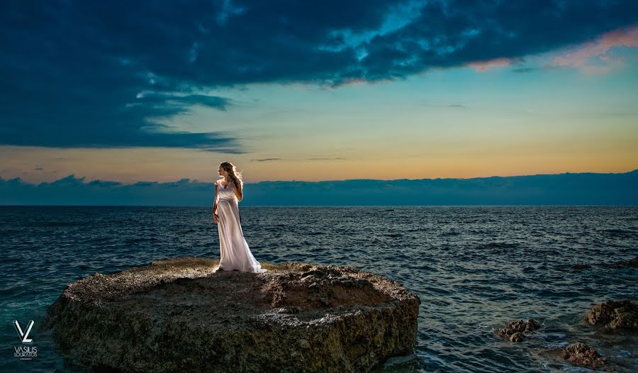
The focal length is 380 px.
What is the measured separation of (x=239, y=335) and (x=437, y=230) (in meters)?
47.0

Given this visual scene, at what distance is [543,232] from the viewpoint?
149ft

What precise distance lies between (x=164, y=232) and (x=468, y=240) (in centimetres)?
3243

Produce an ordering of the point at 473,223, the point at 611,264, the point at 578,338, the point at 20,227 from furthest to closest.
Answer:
the point at 473,223
the point at 20,227
the point at 611,264
the point at 578,338

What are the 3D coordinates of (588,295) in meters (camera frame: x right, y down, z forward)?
(10.57, 4.26, 14.84)

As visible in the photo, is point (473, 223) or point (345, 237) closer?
point (345, 237)

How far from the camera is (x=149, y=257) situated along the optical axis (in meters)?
22.6

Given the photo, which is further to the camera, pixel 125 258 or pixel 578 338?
pixel 125 258

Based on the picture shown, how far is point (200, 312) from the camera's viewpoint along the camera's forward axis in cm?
782

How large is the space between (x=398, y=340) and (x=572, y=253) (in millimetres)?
24525

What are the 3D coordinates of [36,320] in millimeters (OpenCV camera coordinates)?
(-7977, 3774, 10695)

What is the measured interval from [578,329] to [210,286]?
1044 cm

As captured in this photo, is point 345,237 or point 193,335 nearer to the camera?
point 193,335

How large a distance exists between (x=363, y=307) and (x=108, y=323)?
5431 millimetres

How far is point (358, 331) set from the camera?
25.1ft

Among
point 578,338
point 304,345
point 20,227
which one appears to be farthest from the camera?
point 20,227

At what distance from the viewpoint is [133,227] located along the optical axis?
53906 millimetres

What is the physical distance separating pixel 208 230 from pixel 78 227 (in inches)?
735

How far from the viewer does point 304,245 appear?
95.8ft

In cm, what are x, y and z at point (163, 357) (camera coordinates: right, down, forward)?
(-293, 323, 714)

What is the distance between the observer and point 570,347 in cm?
920

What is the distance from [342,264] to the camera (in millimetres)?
20062

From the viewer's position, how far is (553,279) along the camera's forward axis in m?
17.9
